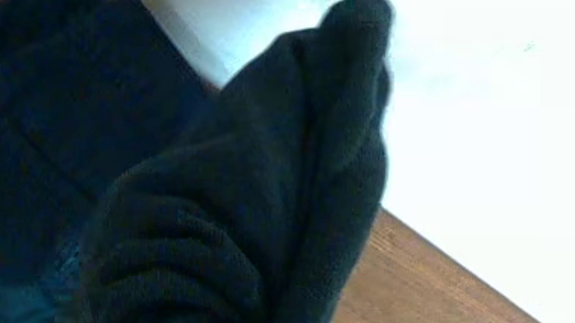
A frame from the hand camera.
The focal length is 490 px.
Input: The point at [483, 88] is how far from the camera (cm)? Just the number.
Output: 24.7
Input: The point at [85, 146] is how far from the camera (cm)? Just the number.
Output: 25.4
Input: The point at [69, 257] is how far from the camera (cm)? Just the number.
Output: 24.1
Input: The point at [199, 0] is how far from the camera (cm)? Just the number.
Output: 27.8
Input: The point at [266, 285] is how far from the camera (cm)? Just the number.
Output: 9.0
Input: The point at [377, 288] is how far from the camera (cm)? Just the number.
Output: 35.8
